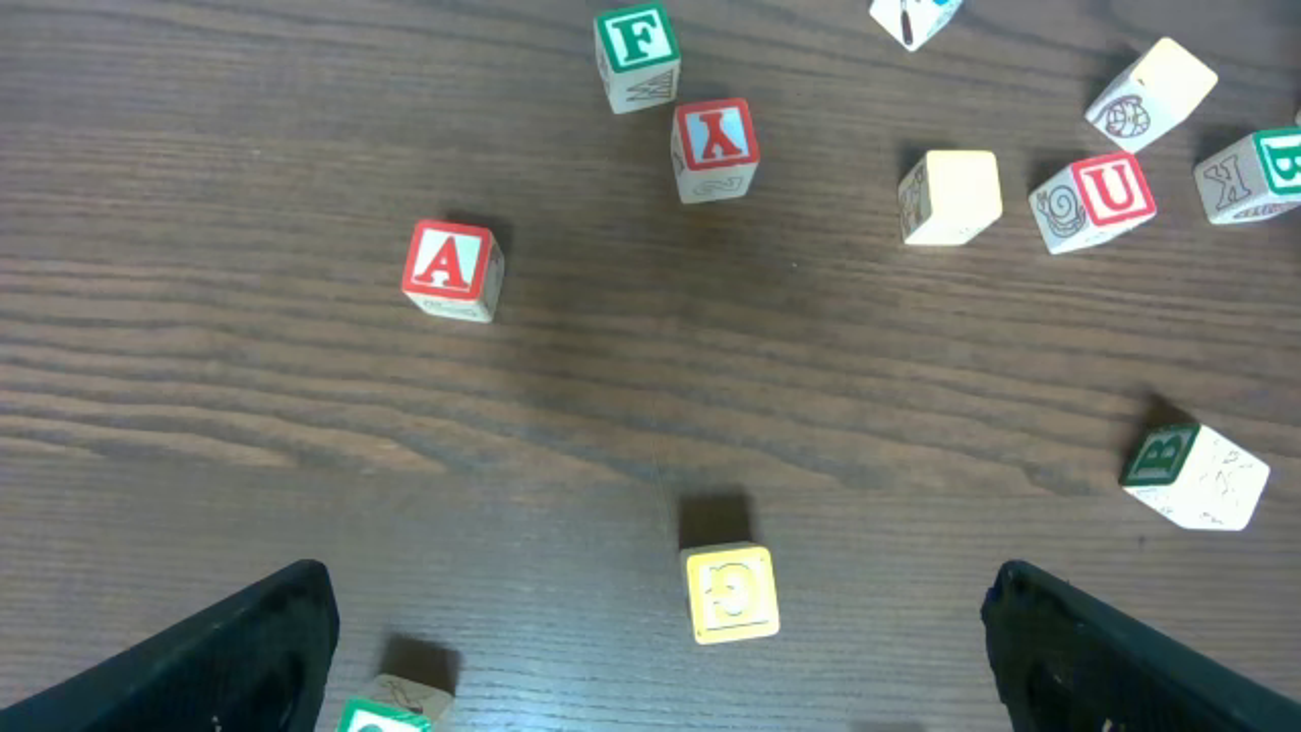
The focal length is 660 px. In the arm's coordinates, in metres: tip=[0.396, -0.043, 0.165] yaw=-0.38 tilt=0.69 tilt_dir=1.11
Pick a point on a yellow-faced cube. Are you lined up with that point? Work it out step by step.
Yellow-faced cube: at (724, 570)
Where the gripper would land if it went straight down: (621, 551)
Error right in the image ≈ 0.035 m
Error up in the image ≈ -0.005 m
Image right, in the arm's axes = (cos(yaw), sin(yaw)) = (cos(-0.38), sin(-0.38)) = (0.929, -0.371)
Image up, in the arm's axes = (-sin(yaw), cos(yaw)) = (0.371, 0.929)
Move = error right × image right + error up × image up = 0.035 × (0.929, -0.371) + (-0.005) × (0.371, 0.929) = (0.031, -0.018) m
Goal = tip + move = (0.396, -0.043) + (0.031, -0.018) = (0.427, -0.061) m
Distance to move = √(0.031² + (-0.018)²) = 0.036 m
Lined up (within 0.02 m)? 0.036 ≥ 0.02, so no
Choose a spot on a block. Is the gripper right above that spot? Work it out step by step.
Block: at (1159, 90)
Where the gripper would land if it went straight down: (621, 551)
Error right in the image ≈ 0.227 m
Error up in the image ≈ 0.192 m
Image right, in the arm's axes = (cos(yaw), sin(yaw)) = (cos(-0.38), sin(-0.38)) = (0.929, -0.371)
Image up, in the arm's axes = (-sin(yaw), cos(yaw)) = (0.371, 0.929)
Move = error right × image right + error up × image up = 0.227 × (0.929, -0.371) + 0.192 × (0.371, 0.929) = (0.282, 0.094) m
Goal = tip + move = (0.396, -0.043) + (0.282, 0.094) = (0.678, 0.051) m
Distance to move = √(0.282² + 0.094²) = 0.297 m
Lined up (within 0.02 m)? 0.297 ≥ 0.02, so no
